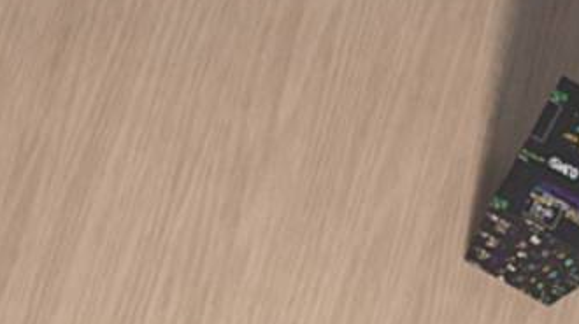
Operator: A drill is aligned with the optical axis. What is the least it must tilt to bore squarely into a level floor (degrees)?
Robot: 12°
